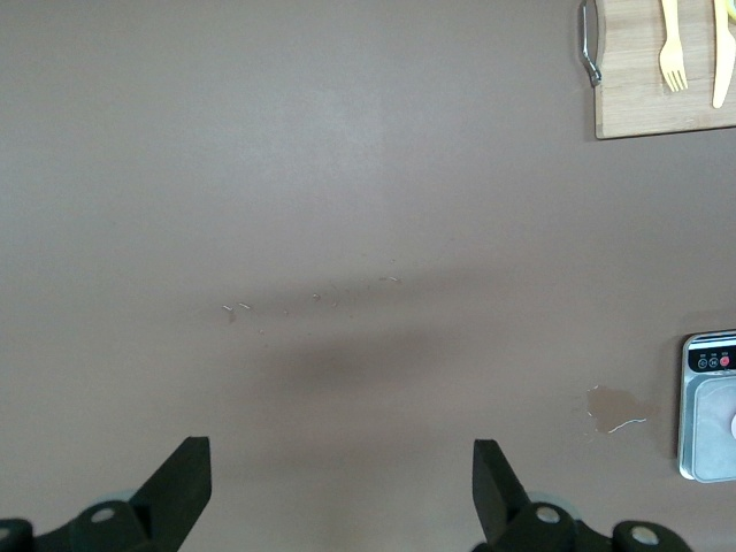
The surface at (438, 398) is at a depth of 57.6 centimeters.
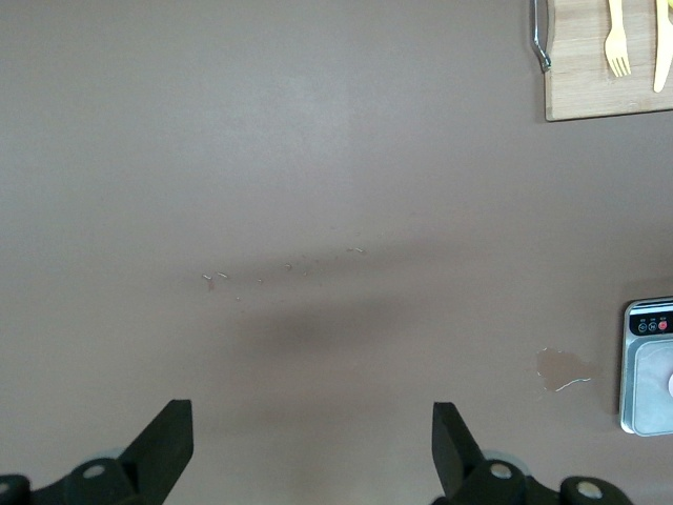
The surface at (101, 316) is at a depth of 53.9 centimeters.
